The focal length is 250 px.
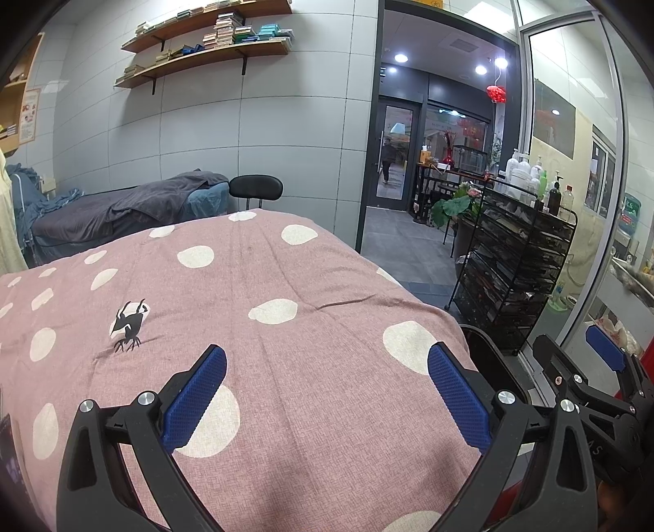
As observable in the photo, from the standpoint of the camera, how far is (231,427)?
0.147 m

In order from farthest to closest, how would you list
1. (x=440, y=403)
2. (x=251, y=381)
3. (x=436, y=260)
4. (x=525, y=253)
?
1. (x=436, y=260)
2. (x=525, y=253)
3. (x=251, y=381)
4. (x=440, y=403)

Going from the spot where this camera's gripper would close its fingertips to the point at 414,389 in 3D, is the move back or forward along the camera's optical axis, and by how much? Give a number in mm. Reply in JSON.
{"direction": "forward", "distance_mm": 48}

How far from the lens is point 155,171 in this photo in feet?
4.262

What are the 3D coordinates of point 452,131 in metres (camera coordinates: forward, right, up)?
(3.567, 2.204, 2.545)

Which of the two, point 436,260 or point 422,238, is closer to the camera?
point 436,260

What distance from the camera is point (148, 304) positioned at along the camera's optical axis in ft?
0.890

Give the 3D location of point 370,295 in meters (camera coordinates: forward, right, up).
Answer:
(0.297, 0.050, -0.025)

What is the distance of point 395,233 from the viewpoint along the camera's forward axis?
3.252 metres

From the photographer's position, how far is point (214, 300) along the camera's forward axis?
0.340 meters

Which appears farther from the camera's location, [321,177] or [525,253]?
[321,177]

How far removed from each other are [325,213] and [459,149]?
3.693 m

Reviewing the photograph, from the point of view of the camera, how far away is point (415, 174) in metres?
4.058

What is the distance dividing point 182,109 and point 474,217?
236.0cm

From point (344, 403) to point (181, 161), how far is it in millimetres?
1673

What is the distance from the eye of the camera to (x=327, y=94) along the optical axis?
110.8 centimetres

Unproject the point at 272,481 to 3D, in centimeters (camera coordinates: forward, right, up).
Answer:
(11.3, -3.5, -12.7)

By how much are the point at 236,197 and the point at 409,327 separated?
131.2 centimetres

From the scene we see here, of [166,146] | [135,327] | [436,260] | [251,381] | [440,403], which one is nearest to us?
[440,403]

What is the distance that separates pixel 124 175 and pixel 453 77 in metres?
4.933

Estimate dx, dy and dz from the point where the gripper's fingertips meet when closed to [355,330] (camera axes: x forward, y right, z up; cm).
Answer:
(11.3, 2.7, -2.1)

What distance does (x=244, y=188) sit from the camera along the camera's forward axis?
1239 millimetres

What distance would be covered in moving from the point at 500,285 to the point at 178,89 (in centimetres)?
215.7

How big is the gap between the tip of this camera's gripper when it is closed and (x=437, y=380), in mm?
60

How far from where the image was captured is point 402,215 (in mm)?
4225

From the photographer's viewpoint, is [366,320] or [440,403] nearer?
[440,403]

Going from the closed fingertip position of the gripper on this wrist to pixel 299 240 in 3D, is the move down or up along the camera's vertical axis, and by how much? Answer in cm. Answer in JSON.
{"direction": "up", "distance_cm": 9.6}
